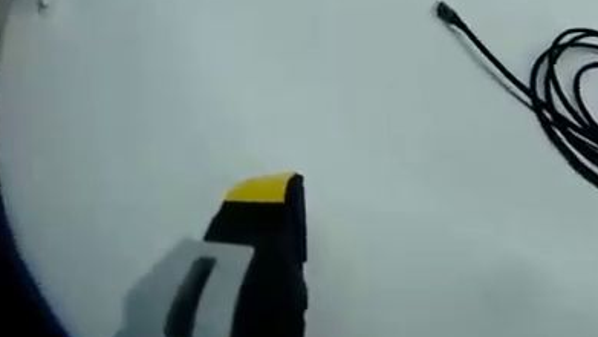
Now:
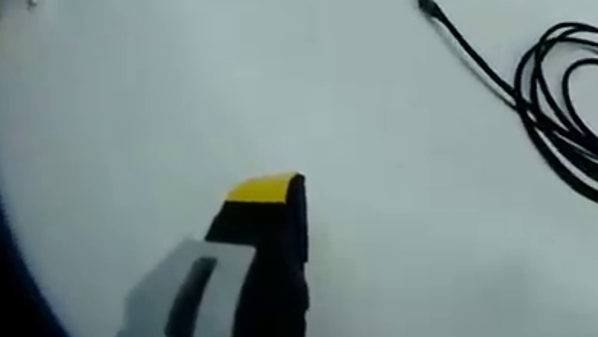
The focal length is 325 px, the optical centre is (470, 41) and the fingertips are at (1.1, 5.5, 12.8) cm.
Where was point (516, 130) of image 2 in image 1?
[533, 128]
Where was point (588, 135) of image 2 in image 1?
out of view
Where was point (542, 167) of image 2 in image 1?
[558, 162]
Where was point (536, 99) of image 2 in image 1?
[551, 99]
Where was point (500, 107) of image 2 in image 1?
[518, 107]
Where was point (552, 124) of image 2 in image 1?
[567, 122]
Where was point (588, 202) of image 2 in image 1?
out of view
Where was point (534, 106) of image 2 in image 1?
[549, 105]
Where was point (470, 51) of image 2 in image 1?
[489, 55]
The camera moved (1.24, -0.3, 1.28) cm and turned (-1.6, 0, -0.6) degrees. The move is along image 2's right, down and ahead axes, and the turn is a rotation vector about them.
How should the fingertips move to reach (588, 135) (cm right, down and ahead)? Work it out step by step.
Match in image 1: out of view, so can't triangulate
Depth by eye ≈ 19.2 cm
Right of the camera ≈ 7.6 cm
Down from the camera ≈ 6.0 cm
From the fingertips = (right, down, depth) - fingertips = (7.6, 6.0, 19.2) - (1.1, 5.5, 12.8) = (6.5, 0.5, 6.4) cm
Would the fingertips close on that exact spot? no
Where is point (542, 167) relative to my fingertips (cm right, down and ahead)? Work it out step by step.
Match in image 1: (558, 162)
Lens distortion: too large to triangulate
Depth by eye ≈ 17.5 cm
Right of the camera ≈ 4.2 cm
Down from the camera ≈ 7.3 cm
From the fingertips = (right, down, depth) - fingertips = (4.2, 7.3, 17.5) - (1.1, 5.5, 12.8) = (3.1, 1.8, 4.7) cm
Would the fingertips close on that exact spot? no
